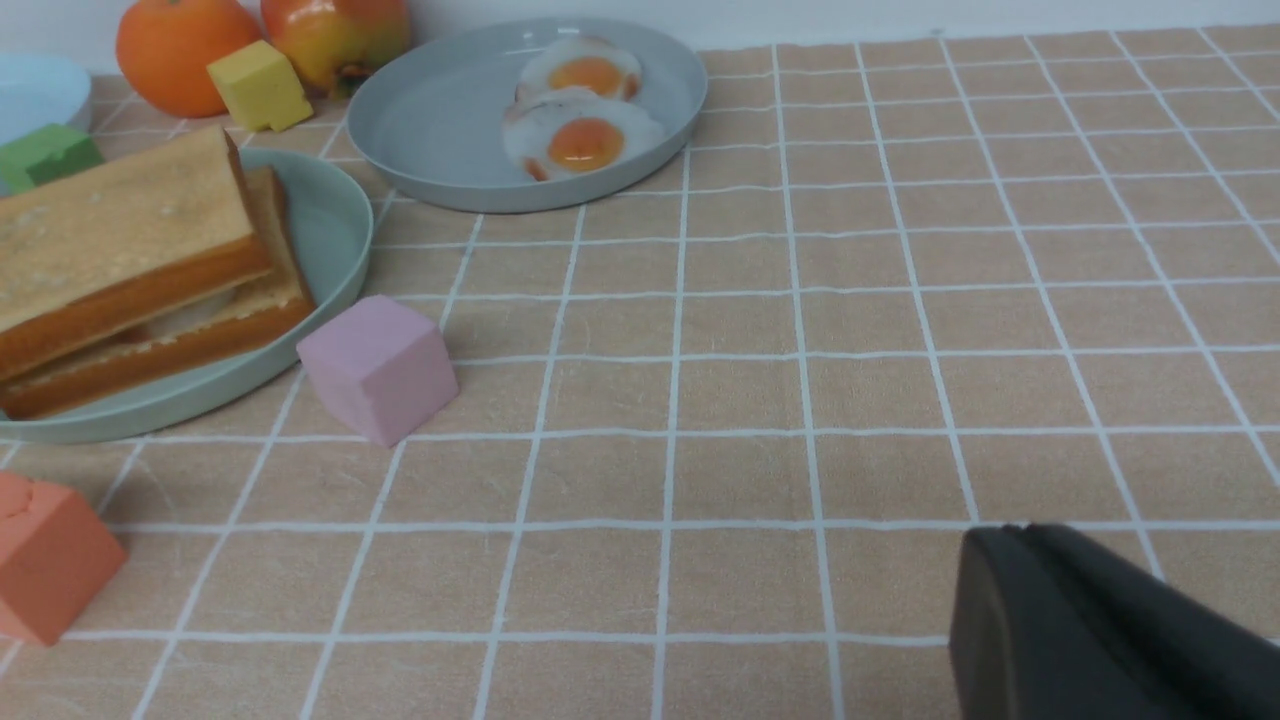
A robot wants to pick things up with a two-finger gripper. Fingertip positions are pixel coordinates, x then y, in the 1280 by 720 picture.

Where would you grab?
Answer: [[573, 170], [600, 224]]

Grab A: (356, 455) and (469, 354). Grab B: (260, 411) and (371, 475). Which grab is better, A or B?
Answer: A

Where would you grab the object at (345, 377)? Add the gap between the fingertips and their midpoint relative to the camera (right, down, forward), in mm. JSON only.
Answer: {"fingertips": [[276, 383], [504, 394]], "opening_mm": 87, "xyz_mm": [-99, 4, 331]}

